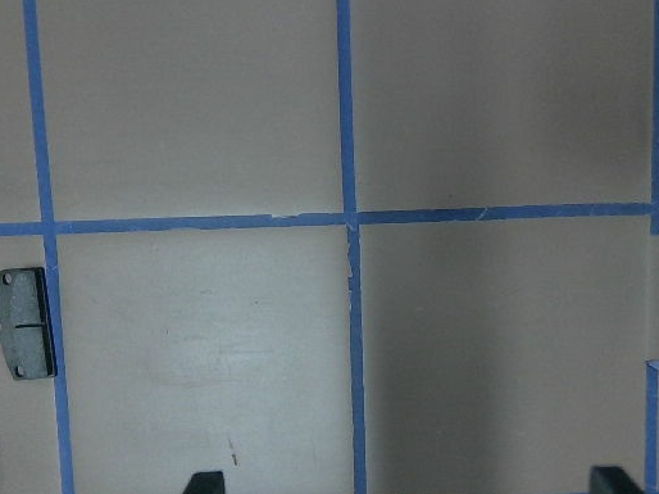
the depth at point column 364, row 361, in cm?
48.1
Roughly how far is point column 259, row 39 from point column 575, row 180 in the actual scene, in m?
0.271
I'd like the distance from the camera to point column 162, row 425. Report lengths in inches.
19.3
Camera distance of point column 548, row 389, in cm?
47.6
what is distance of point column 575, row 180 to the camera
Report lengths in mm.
465
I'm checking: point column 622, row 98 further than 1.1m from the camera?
Nope.
